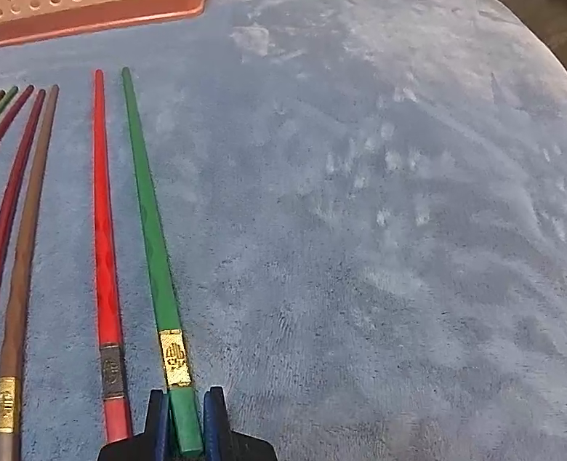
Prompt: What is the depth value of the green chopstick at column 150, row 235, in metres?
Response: Around 0.167 metres.

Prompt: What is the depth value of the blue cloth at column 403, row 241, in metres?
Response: Around 0.174 metres.

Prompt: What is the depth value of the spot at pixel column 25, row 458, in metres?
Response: Around 0.108 metres.

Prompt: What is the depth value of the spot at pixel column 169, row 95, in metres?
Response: Around 0.239 metres.

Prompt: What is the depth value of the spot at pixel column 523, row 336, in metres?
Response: Around 0.149 metres.

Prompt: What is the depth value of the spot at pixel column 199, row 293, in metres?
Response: Around 0.153 metres.

